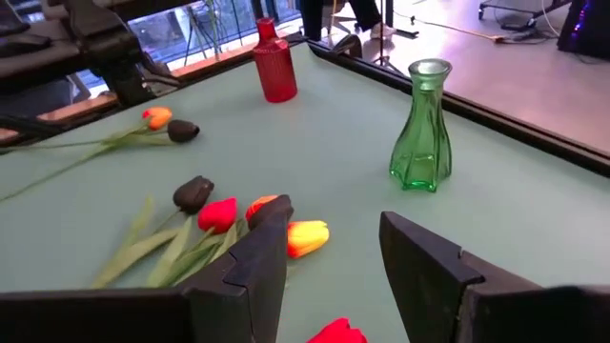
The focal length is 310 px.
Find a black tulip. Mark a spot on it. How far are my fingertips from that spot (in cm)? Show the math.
Where the fingertips would meet: at (341, 224), depth ~ 10.9 cm
Black tulip: at (192, 194), depth ~ 34.2 cm
Ahead = object depth - fingertip depth = 34.2 - 10.9 = 23.3 cm
Right of the fingertips ~ -14.3 cm
Down from the fingertips ~ 0.8 cm
Distance = sqrt(ahead**2 + right**2 + down**2) = sqrt(23.3**2 + (-14.3)**2 + 0.8**2) = 27.3 cm
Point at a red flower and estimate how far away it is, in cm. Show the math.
Pixel: (216, 217)
Opposite edges: (198, 223), (236, 212)
Size in pixels = sqrt((236 - 198)**2 + (223 - 212)**2) = 40 px
Physical size ~ 3.9 cm
Distance from the camera = focal length * physical size / size in pixels = 310 * 3.9 / 40 = 30.2 cm
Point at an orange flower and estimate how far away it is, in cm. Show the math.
Pixel: (308, 232)
Opposite edges: (307, 221), (308, 253)
Size in pixels = sqrt((308 - 307)**2 + (253 - 221)**2) = 32 px
Physical size ~ 2.8 cm
Distance from the camera = focal length * physical size / size in pixels = 310 * 2.8 / 32 = 27.1 cm
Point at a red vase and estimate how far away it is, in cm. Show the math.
Pixel: (272, 50)
Opposite edges: (256, 63), (289, 56)
Size in pixels = sqrt((289 - 256)**2 + (63 - 56)**2) = 34 px
Physical size ~ 5.5 cm
Distance from the camera = focal length * physical size / size in pixels = 310 * 5.5 / 34 = 50.1 cm
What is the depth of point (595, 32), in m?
2.105
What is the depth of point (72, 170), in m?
0.462
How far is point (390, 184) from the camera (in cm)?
34.6
